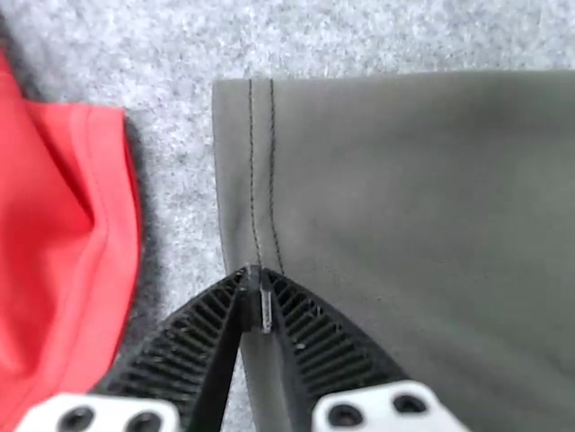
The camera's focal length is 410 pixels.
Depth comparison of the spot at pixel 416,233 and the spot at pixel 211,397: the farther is the spot at pixel 416,233.
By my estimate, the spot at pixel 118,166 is thirteen centimetres from the camera.
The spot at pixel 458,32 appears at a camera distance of fifteen centimetres.
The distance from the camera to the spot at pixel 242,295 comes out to twelve centimetres.
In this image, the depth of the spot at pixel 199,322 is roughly ten centimetres.
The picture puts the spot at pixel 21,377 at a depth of eleven centimetres.
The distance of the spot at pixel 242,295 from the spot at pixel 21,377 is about seven centimetres.
